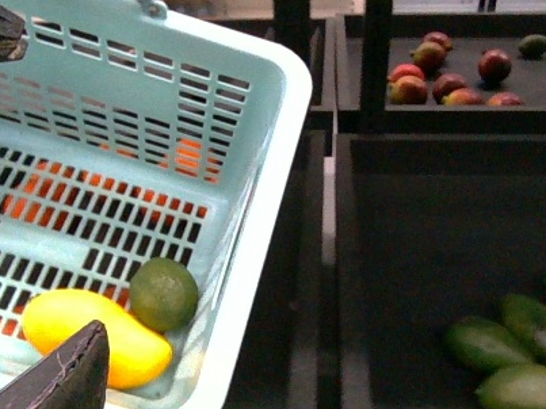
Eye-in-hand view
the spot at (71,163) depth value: 0.544 meters
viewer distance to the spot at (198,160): 0.518 meters
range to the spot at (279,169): 0.355 meters
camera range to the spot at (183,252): 0.515 meters
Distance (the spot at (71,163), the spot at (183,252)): 0.148 meters
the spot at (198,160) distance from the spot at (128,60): 0.111 meters
